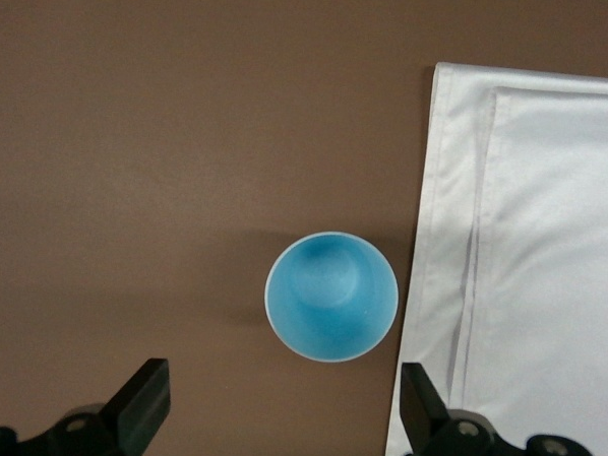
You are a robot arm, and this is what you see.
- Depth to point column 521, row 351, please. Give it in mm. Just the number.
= 308
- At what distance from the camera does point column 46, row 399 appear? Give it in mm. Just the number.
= 312
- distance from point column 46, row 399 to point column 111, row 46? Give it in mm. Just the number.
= 283
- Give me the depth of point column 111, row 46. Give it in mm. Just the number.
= 306
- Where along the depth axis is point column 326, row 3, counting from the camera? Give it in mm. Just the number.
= 304
